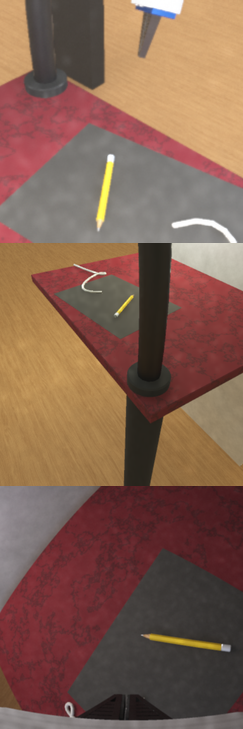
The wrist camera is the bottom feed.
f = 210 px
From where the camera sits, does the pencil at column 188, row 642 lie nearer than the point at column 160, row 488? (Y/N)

Y

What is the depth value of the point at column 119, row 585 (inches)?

The depth is 15.6 in.

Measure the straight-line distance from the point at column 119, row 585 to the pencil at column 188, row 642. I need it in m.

It comes to 0.165 m.

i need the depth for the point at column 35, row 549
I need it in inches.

It's 24.3 in away.

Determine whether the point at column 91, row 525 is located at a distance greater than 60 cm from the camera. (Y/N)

N

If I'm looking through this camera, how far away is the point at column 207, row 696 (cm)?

29.2 cm from the camera.

